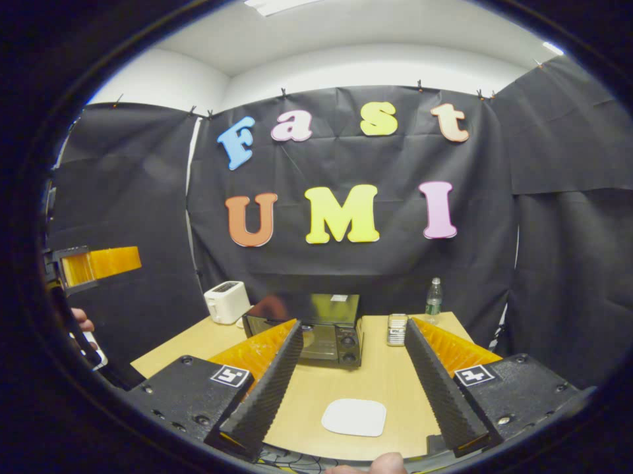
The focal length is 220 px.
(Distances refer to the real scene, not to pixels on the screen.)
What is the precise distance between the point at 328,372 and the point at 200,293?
85.9cm

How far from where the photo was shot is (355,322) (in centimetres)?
49.6

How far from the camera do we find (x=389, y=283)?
933 mm

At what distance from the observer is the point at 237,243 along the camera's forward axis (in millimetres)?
1042

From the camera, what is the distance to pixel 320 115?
0.99 metres

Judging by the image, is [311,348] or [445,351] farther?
[311,348]

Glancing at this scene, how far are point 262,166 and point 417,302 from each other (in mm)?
1108

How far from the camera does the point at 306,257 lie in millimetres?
1043

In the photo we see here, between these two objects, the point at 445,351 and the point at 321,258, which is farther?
the point at 321,258

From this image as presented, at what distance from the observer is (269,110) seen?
100.0cm

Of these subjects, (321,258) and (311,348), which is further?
(321,258)

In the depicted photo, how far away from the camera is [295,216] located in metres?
1.04

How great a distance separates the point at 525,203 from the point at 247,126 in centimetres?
154.0

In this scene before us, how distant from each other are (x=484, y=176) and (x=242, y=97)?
1449mm

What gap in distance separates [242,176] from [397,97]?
38.93 inches

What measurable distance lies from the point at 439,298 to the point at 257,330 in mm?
661

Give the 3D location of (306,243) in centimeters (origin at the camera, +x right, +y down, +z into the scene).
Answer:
(-5.1, 3.5, 104.0)

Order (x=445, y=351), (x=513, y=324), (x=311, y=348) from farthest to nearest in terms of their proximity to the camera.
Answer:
(x=513, y=324)
(x=311, y=348)
(x=445, y=351)

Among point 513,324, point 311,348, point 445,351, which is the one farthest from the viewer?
point 513,324

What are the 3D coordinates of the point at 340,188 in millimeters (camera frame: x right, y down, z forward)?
(111, -264, 992)

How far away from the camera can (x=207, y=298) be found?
0.78 m

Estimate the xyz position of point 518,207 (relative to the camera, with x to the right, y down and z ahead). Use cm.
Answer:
(101.5, -19.0, 70.2)

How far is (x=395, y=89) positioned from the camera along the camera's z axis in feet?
2.88
